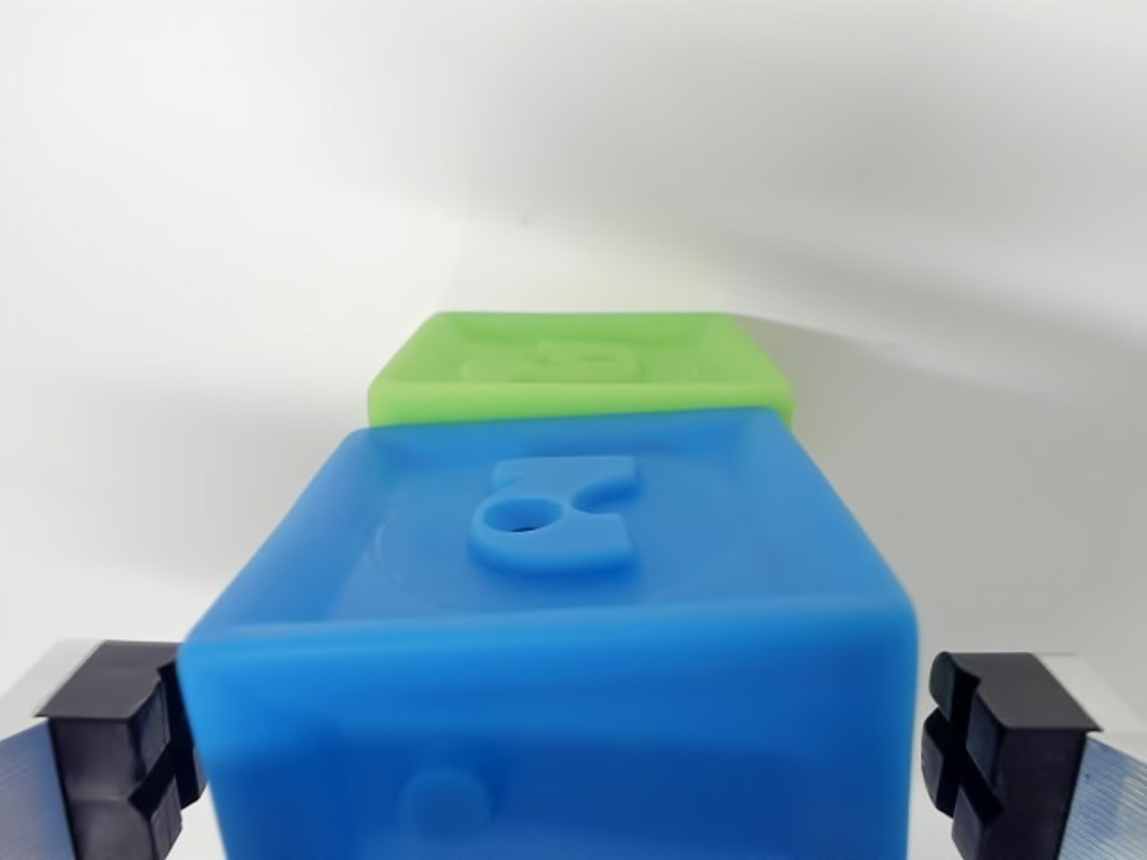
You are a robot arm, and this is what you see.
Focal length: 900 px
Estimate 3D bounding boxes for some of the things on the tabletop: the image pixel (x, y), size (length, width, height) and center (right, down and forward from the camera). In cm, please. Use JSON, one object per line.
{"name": "green plastic box", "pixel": [456, 366], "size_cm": [5.5, 0.7, 5.5], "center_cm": [0.1, -1.3, 14.4]}

